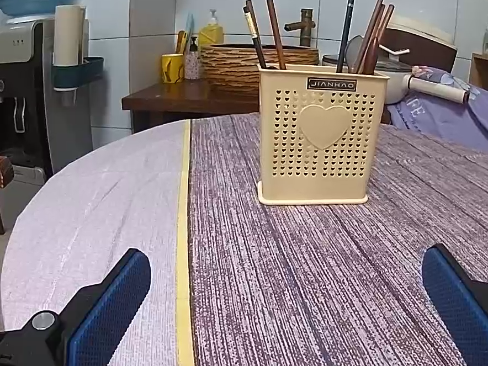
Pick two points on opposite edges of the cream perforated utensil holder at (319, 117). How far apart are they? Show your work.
Real span ≈ 13.1 cm
Edge pixels: (260, 134), (377, 137)
Apparent span = √((377 - 260)² + (137 - 134)²) = 117 px
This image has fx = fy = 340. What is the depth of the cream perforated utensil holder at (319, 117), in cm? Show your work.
Depth = focal length · real span / apparent span = 340 · 13.1 / 117 = 38.1 cm
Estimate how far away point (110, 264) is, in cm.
25.8
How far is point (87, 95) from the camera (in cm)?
97.4
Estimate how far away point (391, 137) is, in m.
0.670
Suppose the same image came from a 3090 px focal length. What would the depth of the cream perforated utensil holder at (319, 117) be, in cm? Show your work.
Depth = focal length · real span / apparent span = 3090 · 13.1 / 117 = 346.0 cm
